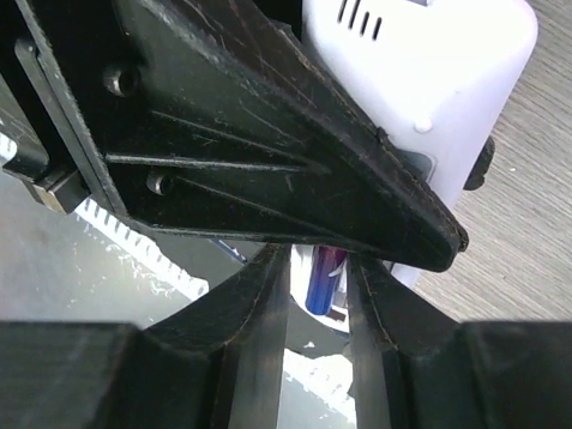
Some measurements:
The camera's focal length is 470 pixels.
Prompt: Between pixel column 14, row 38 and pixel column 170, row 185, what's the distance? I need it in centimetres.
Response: About 4.4 cm

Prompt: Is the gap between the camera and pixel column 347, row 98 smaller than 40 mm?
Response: No

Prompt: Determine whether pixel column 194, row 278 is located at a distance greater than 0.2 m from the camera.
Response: Yes

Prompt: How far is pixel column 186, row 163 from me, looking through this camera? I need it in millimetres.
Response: About 100 mm

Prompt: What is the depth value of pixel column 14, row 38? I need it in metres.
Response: About 0.090 m

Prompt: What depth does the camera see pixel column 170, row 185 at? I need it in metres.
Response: About 0.119 m

